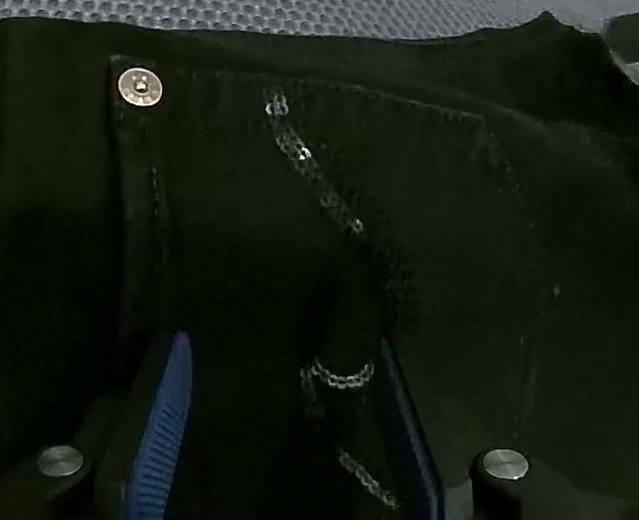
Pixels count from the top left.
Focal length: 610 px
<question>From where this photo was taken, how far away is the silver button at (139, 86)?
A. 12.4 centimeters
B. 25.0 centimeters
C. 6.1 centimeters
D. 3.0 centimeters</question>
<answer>A.</answer>
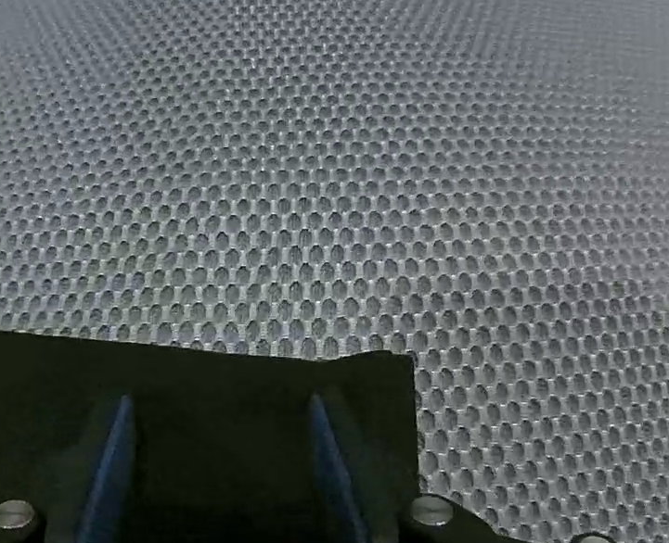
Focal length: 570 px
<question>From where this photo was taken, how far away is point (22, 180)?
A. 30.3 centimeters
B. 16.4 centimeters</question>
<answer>B.</answer>
